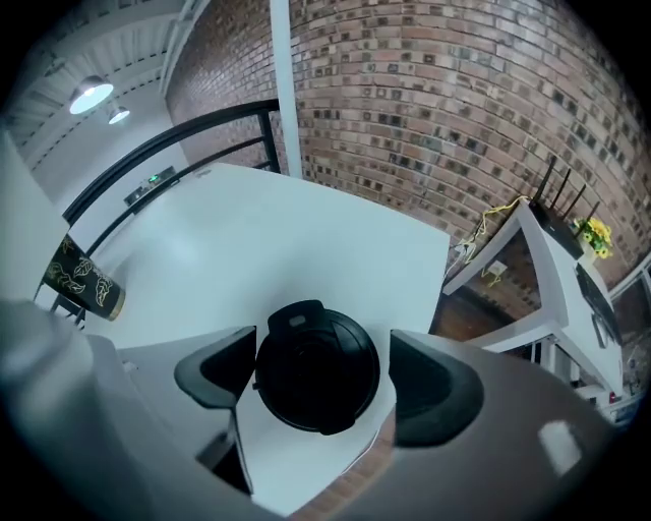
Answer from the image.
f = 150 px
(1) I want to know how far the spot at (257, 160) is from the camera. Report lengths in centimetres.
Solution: About 124.0cm.
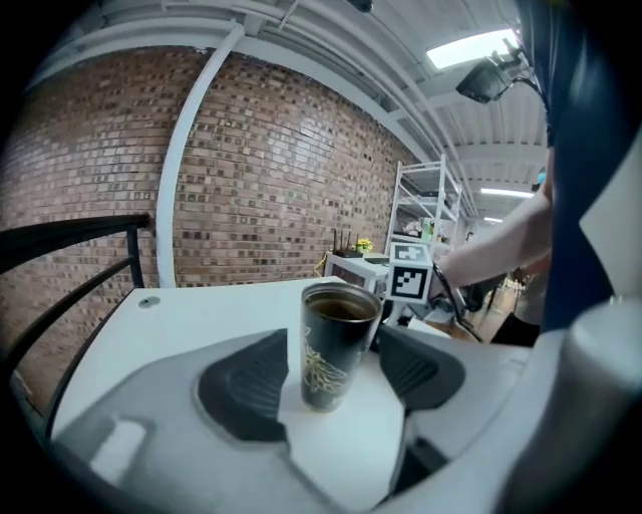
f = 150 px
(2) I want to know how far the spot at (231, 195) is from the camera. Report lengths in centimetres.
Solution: About 85.5cm.
